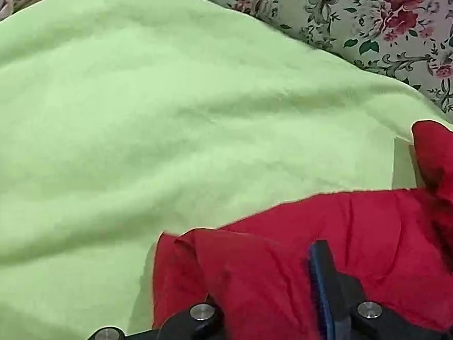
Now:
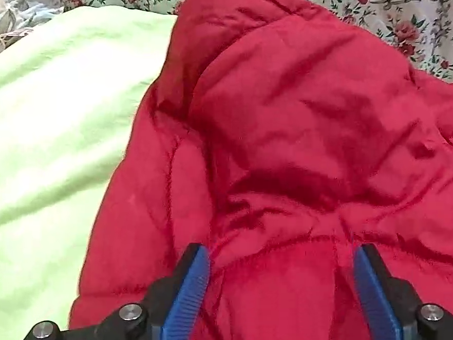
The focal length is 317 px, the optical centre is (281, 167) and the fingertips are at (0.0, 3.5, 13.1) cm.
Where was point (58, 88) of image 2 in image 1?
[69, 88]
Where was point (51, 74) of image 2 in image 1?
[65, 61]
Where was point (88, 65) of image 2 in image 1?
[113, 61]
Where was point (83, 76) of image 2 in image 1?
[105, 77]
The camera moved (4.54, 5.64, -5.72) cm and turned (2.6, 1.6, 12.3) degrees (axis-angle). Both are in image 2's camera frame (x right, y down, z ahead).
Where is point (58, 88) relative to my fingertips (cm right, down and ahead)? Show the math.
In image 1: (69, 88)
Lens distortion: too large to triangulate
Depth: about 22.2 cm
Right of the camera: about -19.6 cm
Down from the camera: about -7.0 cm
Offset = (right, down, depth) - fingertips = (-19.6, -7.0, 22.2) - (0.0, 3.5, 13.1) = (-19.6, -10.5, 9.1) cm
Would the fingertips close on that exact spot? no
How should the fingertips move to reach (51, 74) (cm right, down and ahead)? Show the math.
In image 1: (65, 61)
Lens distortion: too large to triangulate
Depth: about 22.7 cm
Right of the camera: about -21.3 cm
Down from the camera: about -8.6 cm
Offset = (right, down, depth) - fingertips = (-21.3, -8.6, 22.7) - (0.0, 3.5, 13.1) = (-21.3, -12.1, 9.6) cm
Would the fingertips close on that exact spot? no
